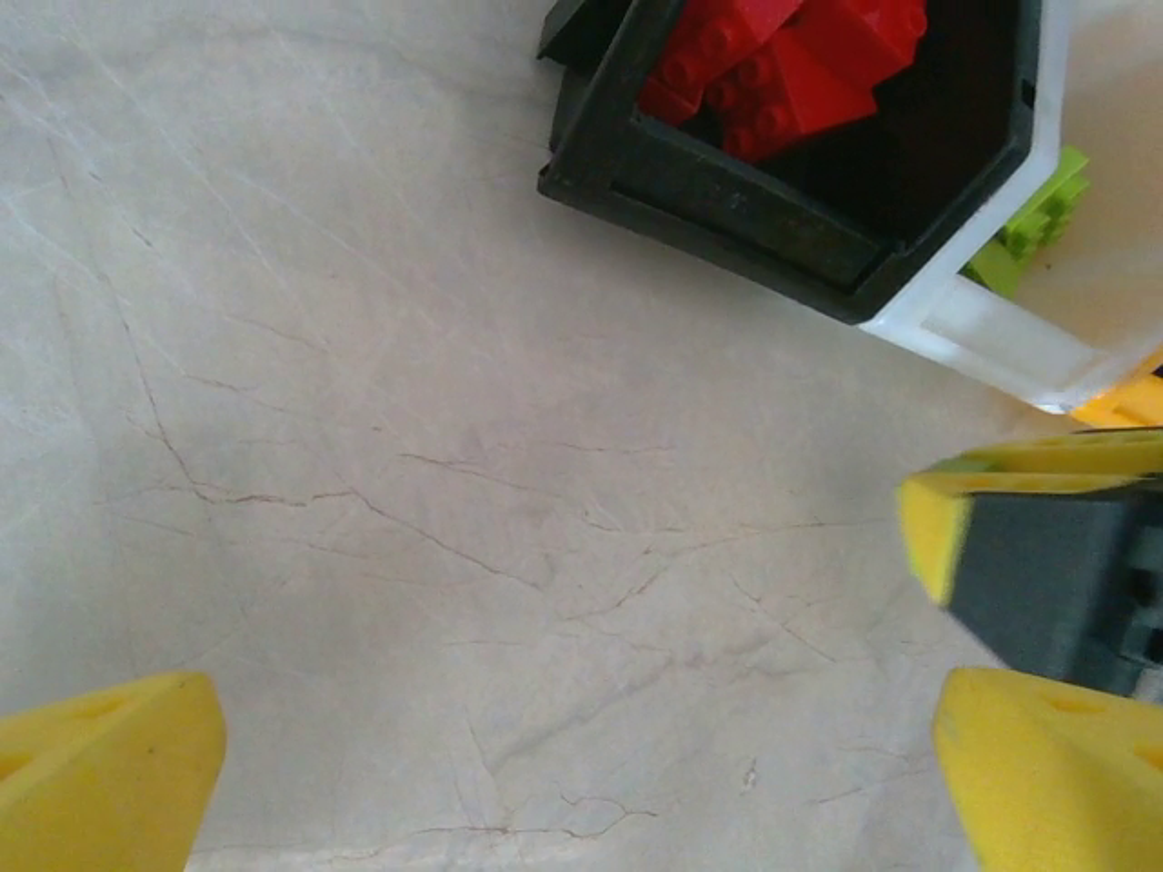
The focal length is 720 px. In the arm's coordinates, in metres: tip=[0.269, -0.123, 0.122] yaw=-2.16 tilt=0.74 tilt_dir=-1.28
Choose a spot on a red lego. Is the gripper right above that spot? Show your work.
Red lego: pixel (865, 37)
Where the gripper would land: (370, 610)
Error right in the picture ≈ 0.126 m
Error up in the picture ≈ 0.162 m
Picture right, in the arm's axes = (cos(yaw), sin(yaw)) = (cos(-2.16), sin(-2.16)) = (-0.556, -0.831)
Picture up, in the arm's axes = (-sin(yaw), cos(yaw)) = (0.831, -0.556)
Move = error right × picture right + error up × picture up = 0.126 × (-0.556, -0.831) + 0.162 × (0.831, -0.556) = (0.065, -0.195) m
New position = tip + move = (0.269, -0.123) + (0.065, -0.195) = (0.334, -0.318) m
Length of the move = √(0.065² + (-0.195)²) = 0.206 m
Lined up (within 0.02 m)? 0.206 ≥ 0.02, so no
